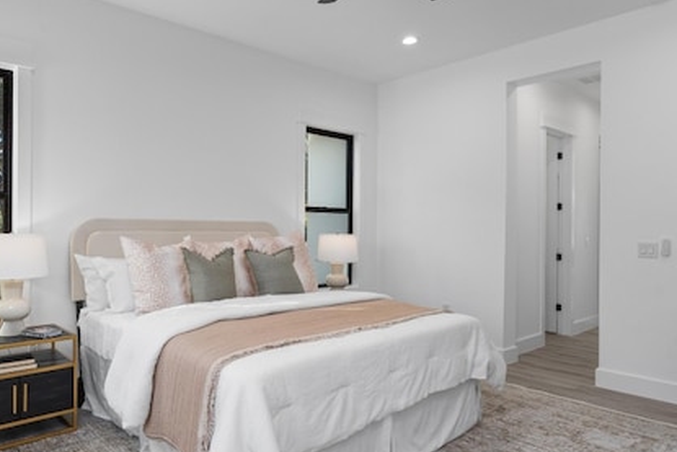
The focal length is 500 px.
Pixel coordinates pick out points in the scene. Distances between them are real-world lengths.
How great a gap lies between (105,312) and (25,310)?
0.49 meters

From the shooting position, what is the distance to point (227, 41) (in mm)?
4395

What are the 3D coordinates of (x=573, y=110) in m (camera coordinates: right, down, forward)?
(2.72, -1.36, 6.39)

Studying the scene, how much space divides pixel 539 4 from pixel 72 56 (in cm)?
339

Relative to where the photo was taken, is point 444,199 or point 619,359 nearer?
point 619,359

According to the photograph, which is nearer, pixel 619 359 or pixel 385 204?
pixel 619 359

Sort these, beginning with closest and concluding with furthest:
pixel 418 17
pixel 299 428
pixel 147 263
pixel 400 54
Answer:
pixel 299 428, pixel 147 263, pixel 418 17, pixel 400 54

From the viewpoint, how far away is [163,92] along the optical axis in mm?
3916

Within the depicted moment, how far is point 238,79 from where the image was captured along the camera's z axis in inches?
177

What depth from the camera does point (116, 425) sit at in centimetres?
292

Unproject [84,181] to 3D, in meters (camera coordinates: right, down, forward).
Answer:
(-1.83, -0.32, 3.41)

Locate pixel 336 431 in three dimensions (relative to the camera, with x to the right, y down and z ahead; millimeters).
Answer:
(-15, 892, 2181)

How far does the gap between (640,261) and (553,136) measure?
2.54 meters

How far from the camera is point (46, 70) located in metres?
3.24

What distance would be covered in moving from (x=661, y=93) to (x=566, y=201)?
2.54m

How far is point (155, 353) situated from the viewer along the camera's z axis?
2.32 m

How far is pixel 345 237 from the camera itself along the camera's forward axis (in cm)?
494

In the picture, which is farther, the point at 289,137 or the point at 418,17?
the point at 289,137

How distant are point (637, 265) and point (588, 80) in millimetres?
2713

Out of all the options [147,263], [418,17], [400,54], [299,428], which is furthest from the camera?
[400,54]

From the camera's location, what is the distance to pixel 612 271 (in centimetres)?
425

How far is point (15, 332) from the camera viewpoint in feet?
9.12

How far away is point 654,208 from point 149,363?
3.74m
